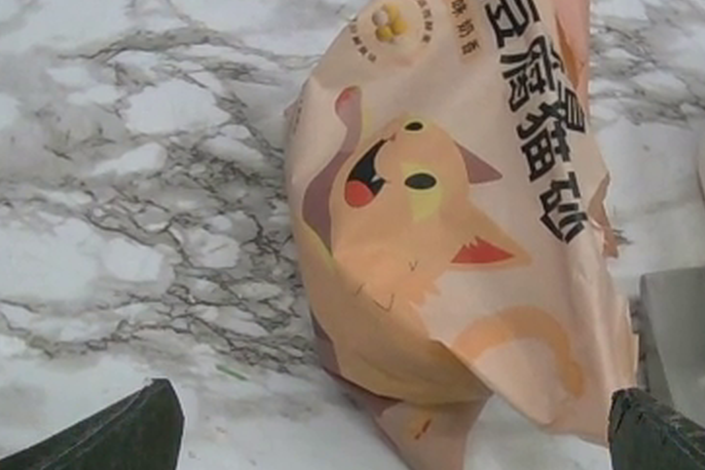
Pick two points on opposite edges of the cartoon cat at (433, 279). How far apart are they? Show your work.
Real span ~ 10.3 cm
Edges: (315, 329), (519, 244)
Apparent span = sqrt((519 - 315)**2 + (329 - 244)**2) = 221 px
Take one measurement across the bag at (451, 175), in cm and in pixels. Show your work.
Real span ~ 14.6 cm
Edges: (288, 195), (601, 157)
Apparent span = sqrt((601 - 288)**2 + (195 - 157)**2) = 315 px
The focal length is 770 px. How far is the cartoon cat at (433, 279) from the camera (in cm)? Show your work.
Distance = focal length * real span / apparent span = 770 * 10.3 / 221 = 35.9 cm
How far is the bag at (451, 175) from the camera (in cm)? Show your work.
Distance = focal length * real span / apparent span = 770 * 14.6 / 315 = 35.7 cm
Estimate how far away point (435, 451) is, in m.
0.374
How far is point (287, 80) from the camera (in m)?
0.478
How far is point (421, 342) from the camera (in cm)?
31.2
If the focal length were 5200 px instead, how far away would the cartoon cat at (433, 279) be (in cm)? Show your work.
Distance = focal length * real span / apparent span = 5200 * 10.3 / 221 = 242.4 cm
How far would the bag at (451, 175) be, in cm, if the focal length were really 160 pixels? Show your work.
Distance = focal length * real span / apparent span = 160 * 14.6 / 315 = 7.4 cm
